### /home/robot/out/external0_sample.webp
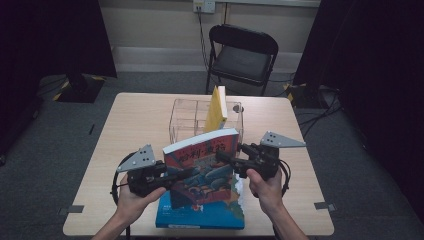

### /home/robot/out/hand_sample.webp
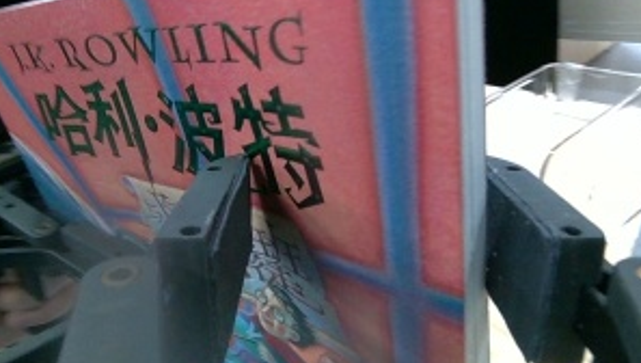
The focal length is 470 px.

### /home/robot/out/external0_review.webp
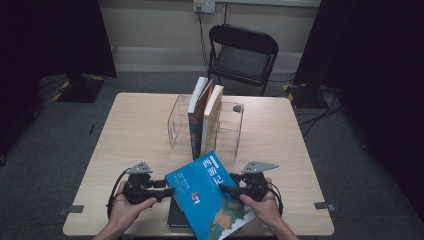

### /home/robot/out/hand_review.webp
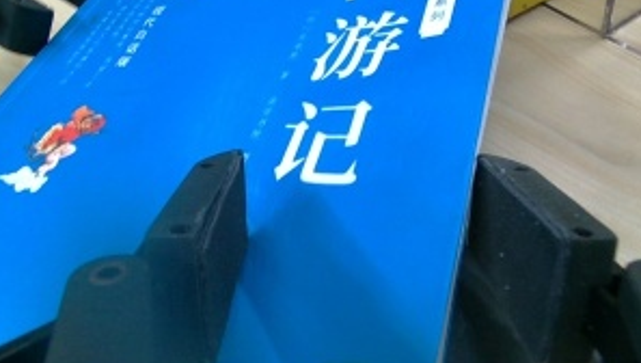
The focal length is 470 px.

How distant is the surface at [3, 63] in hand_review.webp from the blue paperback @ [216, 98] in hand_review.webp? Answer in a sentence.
The straight-line distance between the blue paperback @ [216, 98] in hand_review.webp and the surface at [3, 63] in hand_review.webp is 0.259 meters.
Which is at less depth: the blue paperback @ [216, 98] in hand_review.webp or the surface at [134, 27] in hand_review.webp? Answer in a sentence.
Measured from the camera, the closer of the blue paperback @ [216, 98] in hand_review.webp and the surface at [134, 27] in hand_review.webp is the blue paperback @ [216, 98] in hand_review.webp.
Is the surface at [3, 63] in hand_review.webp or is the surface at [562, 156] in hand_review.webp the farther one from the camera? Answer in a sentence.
Between the surface at [3, 63] in hand_review.webp and the surface at [562, 156] in hand_review.webp, the one lying at greater depth is the surface at [3, 63] in hand_review.webp.
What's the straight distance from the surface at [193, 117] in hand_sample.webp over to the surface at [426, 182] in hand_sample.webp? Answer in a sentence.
The Euclidean distance from the surface at [193, 117] in hand_sample.webp to the surface at [426, 182] in hand_sample.webp measures 0.055 meters.
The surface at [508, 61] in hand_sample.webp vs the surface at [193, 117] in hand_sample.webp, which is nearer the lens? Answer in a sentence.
Checking the surface at [508, 61] in hand_sample.webp against the surface at [193, 117] in hand_sample.webp, the one with less depth is the surface at [193, 117] in hand_sample.webp.
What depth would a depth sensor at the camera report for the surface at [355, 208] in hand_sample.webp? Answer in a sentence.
The range from the camera to the surface at [355, 208] in hand_sample.webp is 0.088 meters.
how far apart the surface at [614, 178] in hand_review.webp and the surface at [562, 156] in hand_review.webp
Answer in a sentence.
The surface at [562, 156] in hand_review.webp lies at a distance from the surface at [614, 178] in hand_review.webp of about 0.019 meters.
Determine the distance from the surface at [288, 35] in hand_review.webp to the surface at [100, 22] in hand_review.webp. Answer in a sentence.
The surface at [288, 35] in hand_review.webp and the surface at [100, 22] in hand_review.webp sit about 0.091 meters from each other.
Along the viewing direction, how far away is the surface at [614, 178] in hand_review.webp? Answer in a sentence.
Measured from the camera, the surface at [614, 178] in hand_review.webp is 0.169 meters away.
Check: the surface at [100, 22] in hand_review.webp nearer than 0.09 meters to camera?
No.
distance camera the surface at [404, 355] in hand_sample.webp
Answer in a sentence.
Seen from the camera, the surface at [404, 355] in hand_sample.webp lies at a depth of 0.099 meters.
